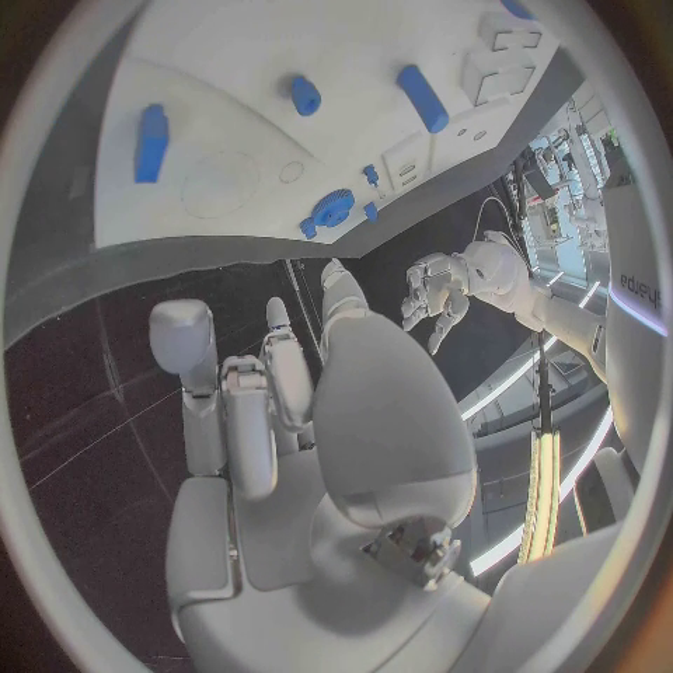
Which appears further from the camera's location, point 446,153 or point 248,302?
point 248,302

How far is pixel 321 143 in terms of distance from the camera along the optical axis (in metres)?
0.116

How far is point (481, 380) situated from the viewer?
117.5 cm

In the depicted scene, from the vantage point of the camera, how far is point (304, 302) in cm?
101.6

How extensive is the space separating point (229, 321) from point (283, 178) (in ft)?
2.240

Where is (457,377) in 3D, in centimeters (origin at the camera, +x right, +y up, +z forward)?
(93.3, -24.6, 118.6)

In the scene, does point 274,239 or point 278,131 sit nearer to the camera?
point 278,131

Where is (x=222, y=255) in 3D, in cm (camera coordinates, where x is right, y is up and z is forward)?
(-14.2, 8.4, 21.6)

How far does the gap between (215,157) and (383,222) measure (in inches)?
17.72

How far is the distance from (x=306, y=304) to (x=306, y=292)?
0.186ft

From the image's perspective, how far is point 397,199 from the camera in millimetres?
338

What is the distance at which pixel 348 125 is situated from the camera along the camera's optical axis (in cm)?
10.7

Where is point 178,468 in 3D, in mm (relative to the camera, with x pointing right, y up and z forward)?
(-526, -371, 467)

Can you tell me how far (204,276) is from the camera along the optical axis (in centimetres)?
64.0

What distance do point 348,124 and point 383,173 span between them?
0.135 metres

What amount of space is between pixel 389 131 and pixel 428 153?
101 mm

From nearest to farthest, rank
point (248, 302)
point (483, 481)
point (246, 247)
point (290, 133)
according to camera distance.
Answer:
point (290, 133), point (246, 247), point (248, 302), point (483, 481)

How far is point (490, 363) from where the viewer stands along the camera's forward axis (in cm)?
115.0

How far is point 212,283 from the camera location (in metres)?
0.670

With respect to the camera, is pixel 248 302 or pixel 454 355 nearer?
pixel 248 302

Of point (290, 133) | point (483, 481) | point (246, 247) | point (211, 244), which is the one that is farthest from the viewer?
point (483, 481)

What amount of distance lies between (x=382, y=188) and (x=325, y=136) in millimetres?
187

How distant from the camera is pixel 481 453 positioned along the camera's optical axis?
1979 mm
